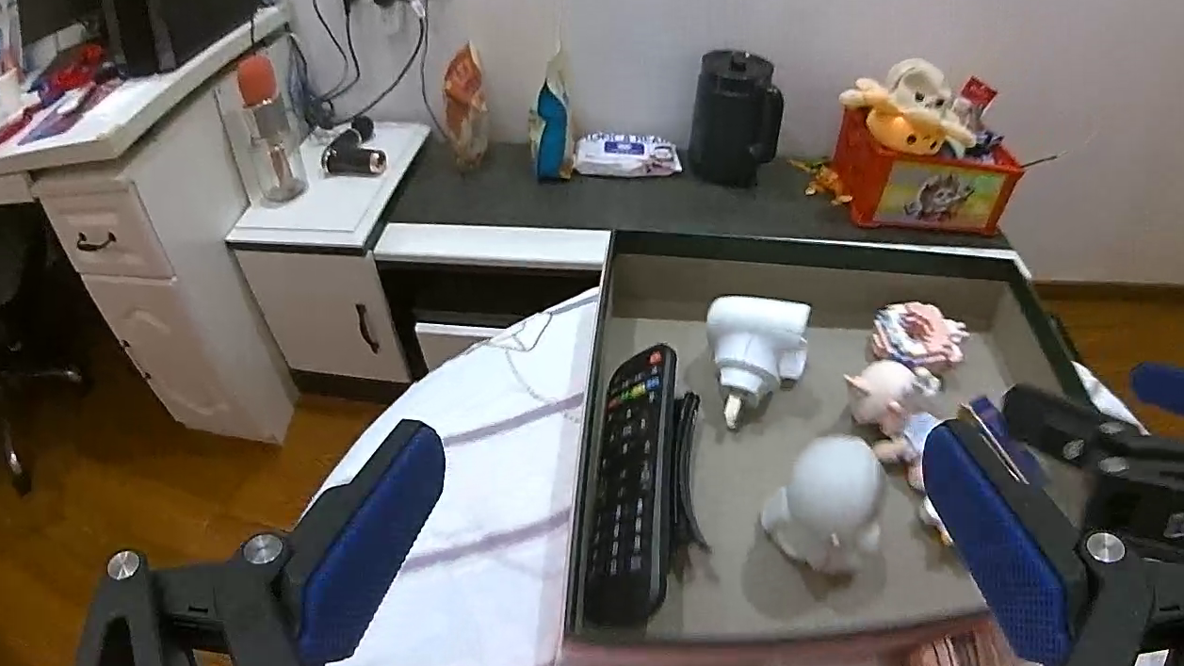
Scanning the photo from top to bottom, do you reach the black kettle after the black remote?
No
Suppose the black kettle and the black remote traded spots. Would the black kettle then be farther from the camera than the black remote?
No
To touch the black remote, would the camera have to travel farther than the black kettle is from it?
No
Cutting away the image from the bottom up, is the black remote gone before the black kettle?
Yes
